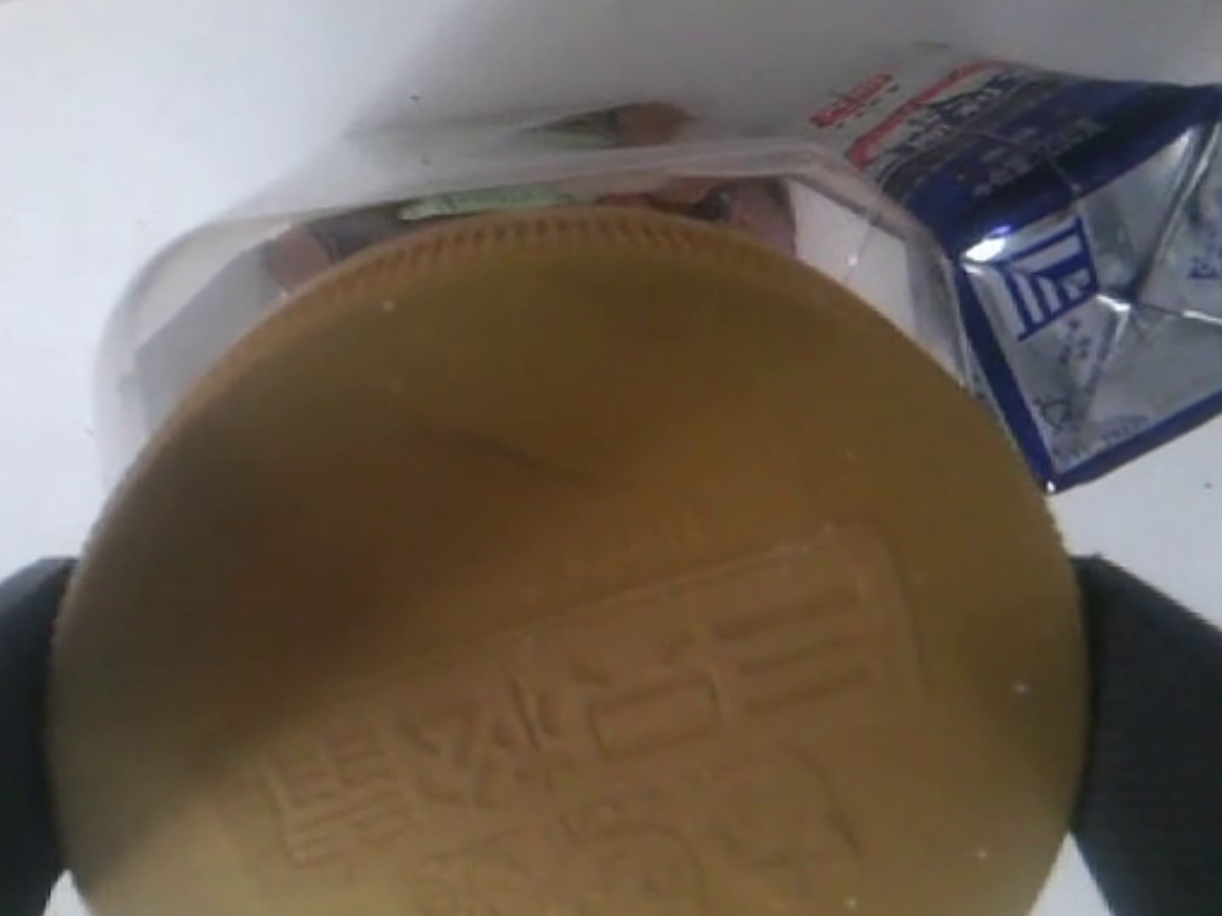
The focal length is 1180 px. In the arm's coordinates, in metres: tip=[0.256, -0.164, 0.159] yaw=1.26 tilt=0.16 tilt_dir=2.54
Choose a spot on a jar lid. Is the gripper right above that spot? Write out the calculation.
Jar lid: pixel (574, 596)
Where the gripper would land: (573, 643)
Offset right in the picture ≈ -0.001 m
Offset up in the picture ≈ 0.016 m
Picture right, in the arm's axes = (cos(yaw), sin(yaw)) = (cos(1.26), sin(1.26)) = (0.306, 0.952)
Picture up, in the arm's axes = (-sin(yaw), cos(yaw)) = (-0.952, 0.306)
Move = offset right × picture right + offset up × picture up = -0.001 × (0.306, 0.952) + 0.016 × (-0.952, 0.306) = (-0.016, 0.004) m
Goal = tip + move = (0.256, -0.164) + (-0.016, 0.004) = (0.240, -0.160) m
Length of the move = √((-0.016)² + 0.004²) = 0.016 m
Lined up (within 0.02 m)? 0.016 < 0.02, so yes
